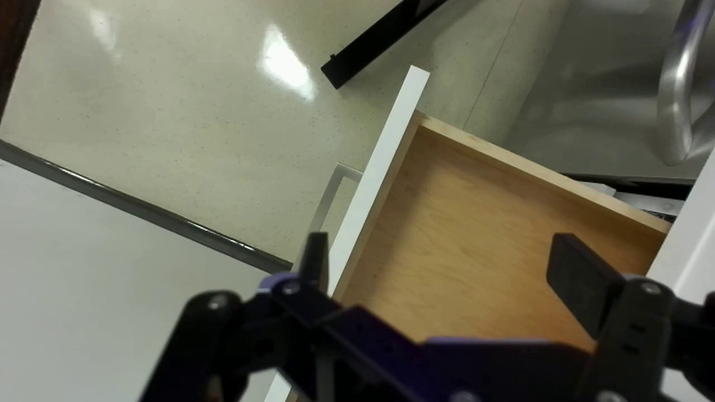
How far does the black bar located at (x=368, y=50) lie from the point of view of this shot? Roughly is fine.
The black bar located at (x=368, y=50) sits about 111 centimetres away.
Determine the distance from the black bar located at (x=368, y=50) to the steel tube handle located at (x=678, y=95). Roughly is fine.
Roughly 81 centimetres.
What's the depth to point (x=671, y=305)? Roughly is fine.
About 11 centimetres from the camera.
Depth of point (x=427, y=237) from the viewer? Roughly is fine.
Roughly 52 centimetres from the viewpoint.
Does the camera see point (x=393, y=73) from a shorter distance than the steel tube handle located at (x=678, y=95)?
No
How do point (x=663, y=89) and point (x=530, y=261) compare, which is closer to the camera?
Should be point (x=663, y=89).
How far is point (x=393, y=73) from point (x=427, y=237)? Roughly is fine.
I'd say 82 centimetres.
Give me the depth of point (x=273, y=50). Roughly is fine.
It's 122 centimetres away.
